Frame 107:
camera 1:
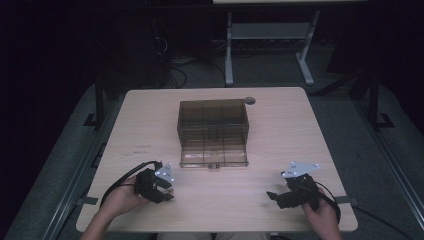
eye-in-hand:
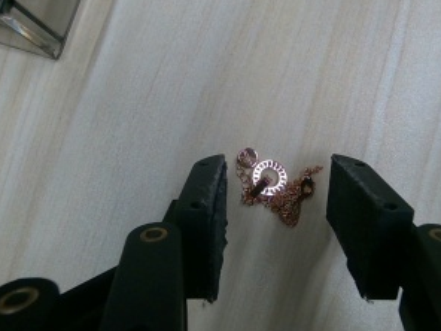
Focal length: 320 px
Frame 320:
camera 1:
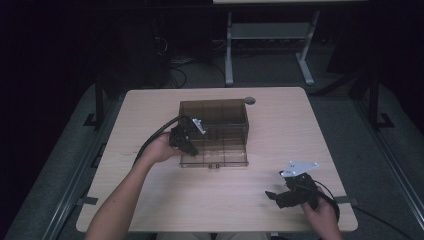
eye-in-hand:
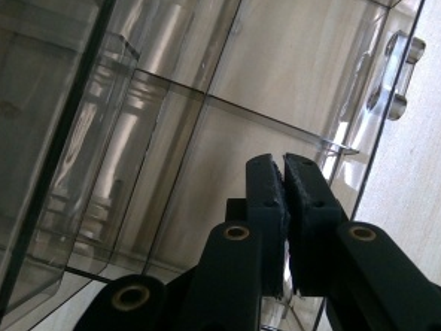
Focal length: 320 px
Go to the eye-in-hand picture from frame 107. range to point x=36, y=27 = 0.109m
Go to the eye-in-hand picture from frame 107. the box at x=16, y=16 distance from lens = 0.099m
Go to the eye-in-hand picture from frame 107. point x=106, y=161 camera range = 0.121m
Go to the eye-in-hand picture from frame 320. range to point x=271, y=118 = 0.142m
